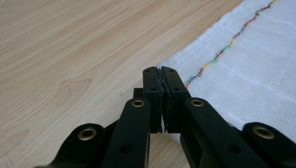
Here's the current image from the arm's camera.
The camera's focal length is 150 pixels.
Question: Which lies at a shorter distance from the camera: the spot at (236, 124) or the white cloth at (264, 70)?
Answer: the spot at (236, 124)

Question: Please give distance of the stitching at (223, 49) from the white cloth at (264, 70). [cm] Roughly is fine. Don't use digits.
Answer: five centimetres

Question: Pick the farther one: the stitching at (223, 49) or the spot at (154, 94).
Answer: the stitching at (223, 49)

Question: Does the spot at (267, 33) lie beyond 8 centimetres of the camera?
Answer: yep

Question: i need the depth for the spot at (257, 22)
[cm] Roughly is fine. Don't use digits.
Answer: eighteen centimetres

Question: Is the gap between the camera and the spot at (243, 57) smaller than 20 centimetres?
Answer: yep

Question: Out of the spot at (292, 66) and the spot at (228, 8), which one is the farther away?
Answer: the spot at (228, 8)

